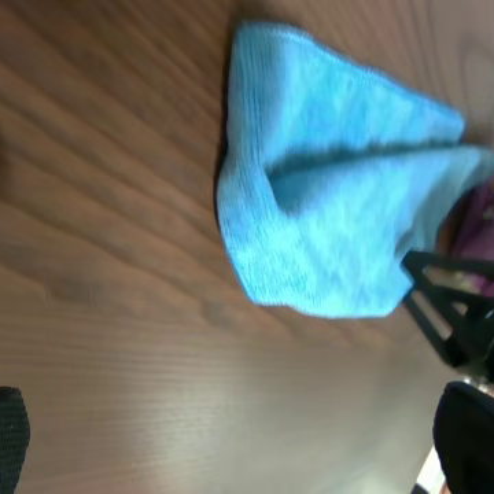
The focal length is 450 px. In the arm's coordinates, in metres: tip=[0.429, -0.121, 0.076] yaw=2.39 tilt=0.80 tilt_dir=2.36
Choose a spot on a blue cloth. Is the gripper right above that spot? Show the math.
Blue cloth: at (349, 170)
Going straight down, the gripper lands at: (33, 262)
Error right in the picture ≈ 0.176 m
Error up in the picture ≈ -0.004 m
Picture right, in the arm's axes = (cos(yaw), sin(yaw)) = (cos(2.39), sin(2.39)) = (-0.731, 0.683)
Picture up, in the arm's axes = (-sin(yaw), cos(yaw)) = (-0.683, -0.731)
Move = error right · picture right + error up · picture up = 0.176 · (-0.731, 0.683) + (-0.004) · (-0.683, -0.731) = (-0.126, 0.123) m
New position = tip + move = (0.429, -0.121) + (-0.126, 0.123) = (0.303, 0.002) m
Length of the move = √((-0.126)² + 0.123²) = 0.176 m
Lined up (within 0.02 m)? 0.176 ≥ 0.02, so no
